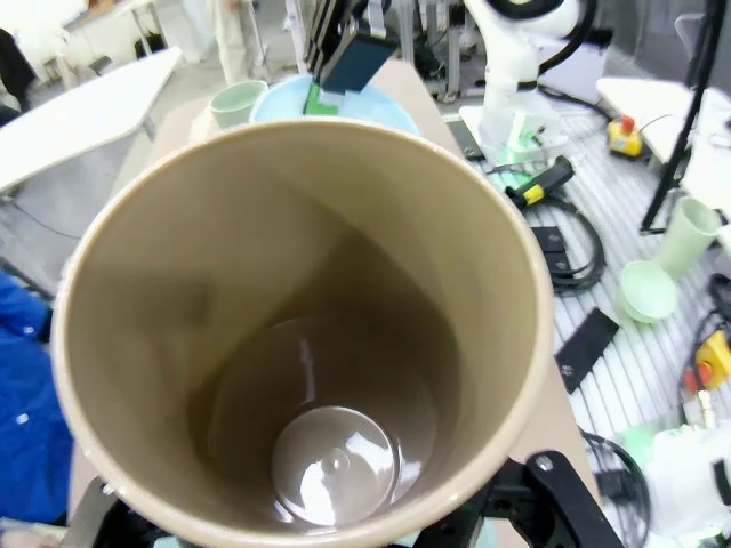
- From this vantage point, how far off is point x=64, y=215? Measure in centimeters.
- ~215.2 centimetres
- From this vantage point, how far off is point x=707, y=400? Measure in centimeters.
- ~42.5 centimetres
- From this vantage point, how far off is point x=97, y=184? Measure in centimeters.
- ~231.7 centimetres
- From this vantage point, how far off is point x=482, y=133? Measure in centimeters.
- ~87.6 centimetres
